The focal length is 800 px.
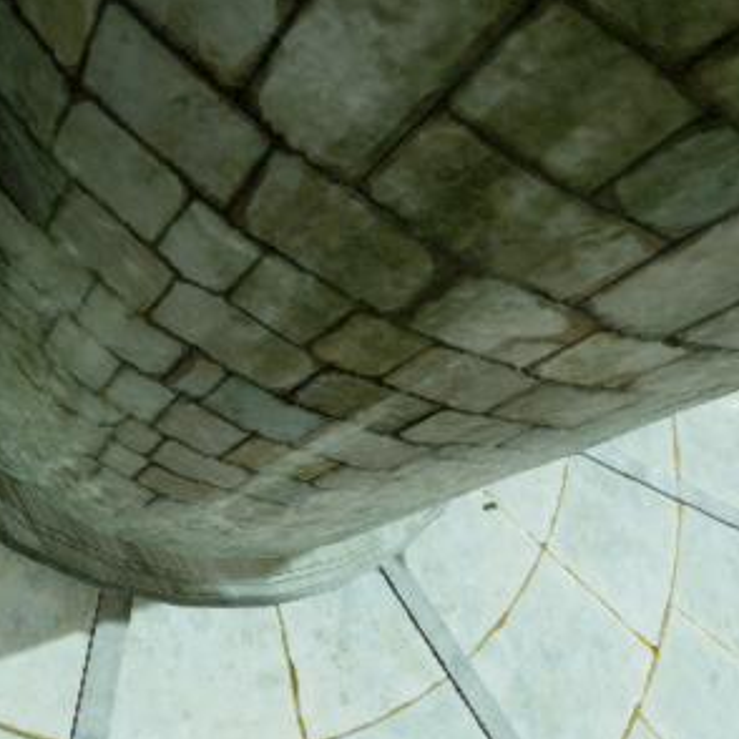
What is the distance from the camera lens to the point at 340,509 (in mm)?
4647

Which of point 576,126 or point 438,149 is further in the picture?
point 438,149

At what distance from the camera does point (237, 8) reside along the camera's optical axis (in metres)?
2.00

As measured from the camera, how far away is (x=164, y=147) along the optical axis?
243 cm

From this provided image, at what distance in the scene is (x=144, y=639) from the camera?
5.39m

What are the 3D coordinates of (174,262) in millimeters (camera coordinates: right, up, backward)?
(-706, 385, -2789)

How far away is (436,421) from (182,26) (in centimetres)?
189

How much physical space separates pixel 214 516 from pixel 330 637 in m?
1.94

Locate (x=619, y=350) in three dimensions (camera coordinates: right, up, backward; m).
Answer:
(0.80, 0.07, -2.89)

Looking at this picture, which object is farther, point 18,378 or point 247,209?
point 18,378

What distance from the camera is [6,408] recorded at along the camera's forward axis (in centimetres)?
430

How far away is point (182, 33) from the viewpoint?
212 centimetres

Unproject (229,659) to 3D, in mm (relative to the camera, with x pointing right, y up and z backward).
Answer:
(-1021, -2055, -5687)

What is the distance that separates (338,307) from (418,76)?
95cm

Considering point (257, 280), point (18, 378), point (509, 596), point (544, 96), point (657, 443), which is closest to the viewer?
point (544, 96)

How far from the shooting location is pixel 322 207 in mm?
2402

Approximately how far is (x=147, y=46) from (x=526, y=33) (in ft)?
3.41

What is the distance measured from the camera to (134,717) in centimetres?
517

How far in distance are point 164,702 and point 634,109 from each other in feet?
15.8

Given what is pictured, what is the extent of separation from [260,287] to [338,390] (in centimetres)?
63

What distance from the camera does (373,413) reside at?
338 cm

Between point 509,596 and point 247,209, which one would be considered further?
point 509,596

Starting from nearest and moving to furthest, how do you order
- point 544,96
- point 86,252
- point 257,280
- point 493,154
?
1. point 544,96
2. point 493,154
3. point 257,280
4. point 86,252
